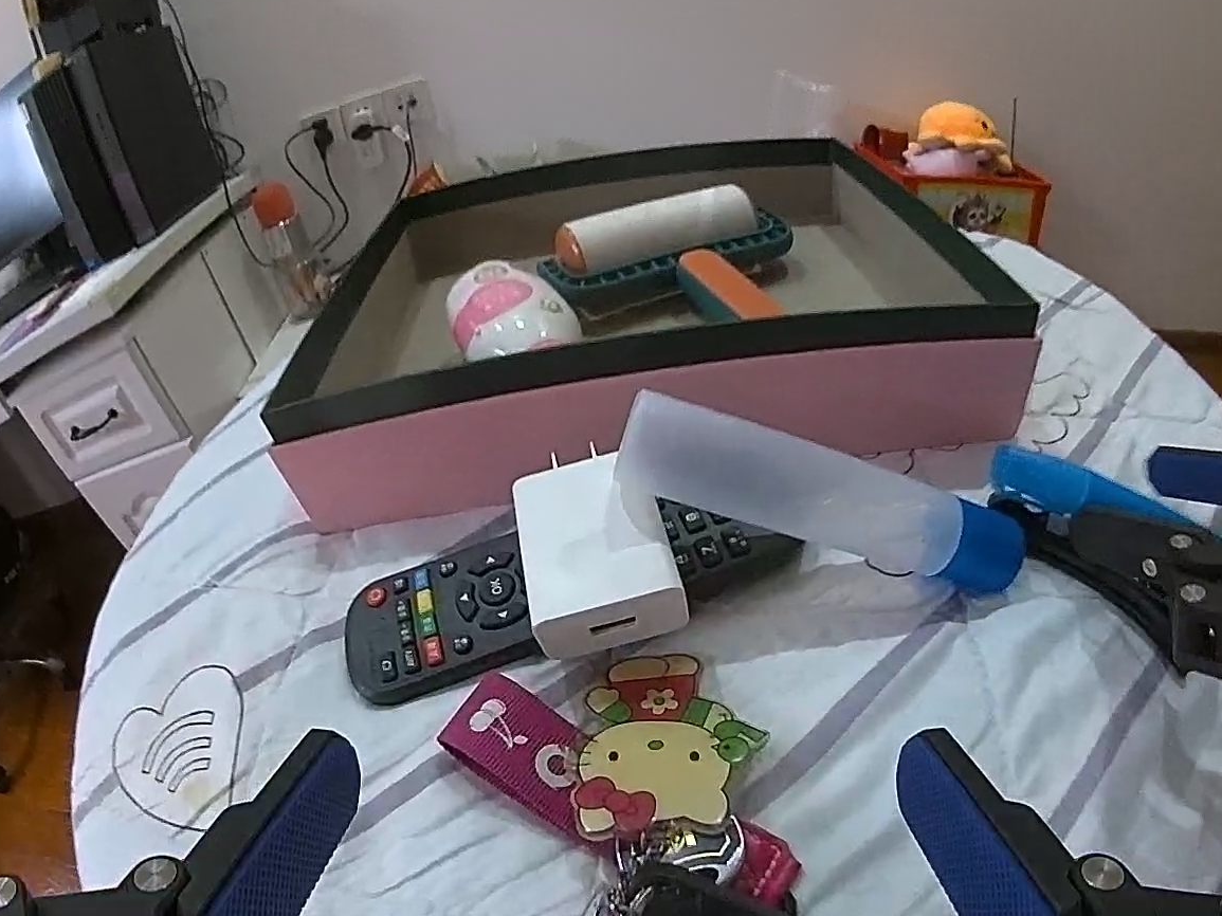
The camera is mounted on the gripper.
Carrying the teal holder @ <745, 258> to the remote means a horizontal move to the left in the frame.
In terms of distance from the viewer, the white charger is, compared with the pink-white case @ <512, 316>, closer.
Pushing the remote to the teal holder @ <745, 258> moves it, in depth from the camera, farther
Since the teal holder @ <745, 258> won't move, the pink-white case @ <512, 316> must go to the right in the image to meet it.
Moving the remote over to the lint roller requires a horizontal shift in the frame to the right.
